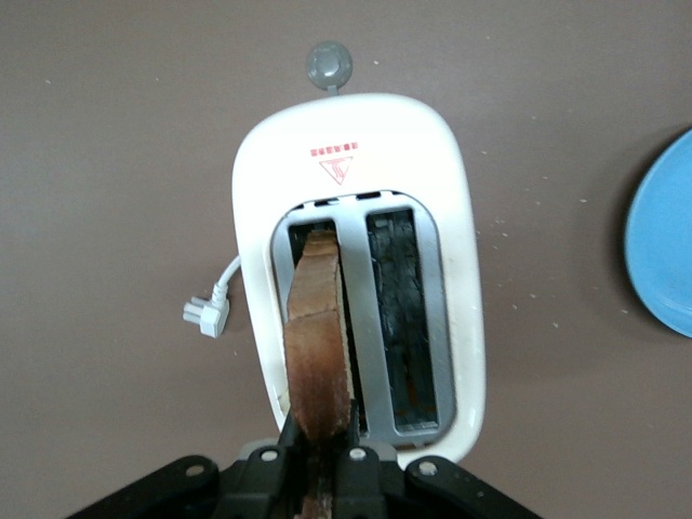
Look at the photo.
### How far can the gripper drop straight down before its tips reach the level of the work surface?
9.1 in.

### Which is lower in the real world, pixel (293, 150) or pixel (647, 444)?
Pixel (647, 444).

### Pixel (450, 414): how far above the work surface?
6.2 in.

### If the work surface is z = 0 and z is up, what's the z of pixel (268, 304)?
6.3 in.

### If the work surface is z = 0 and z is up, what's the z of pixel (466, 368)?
6.3 in.

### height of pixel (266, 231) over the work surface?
6.4 in.

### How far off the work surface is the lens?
14.9 in.

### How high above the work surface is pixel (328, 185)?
6.4 in.

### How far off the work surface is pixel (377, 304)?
6.1 in.

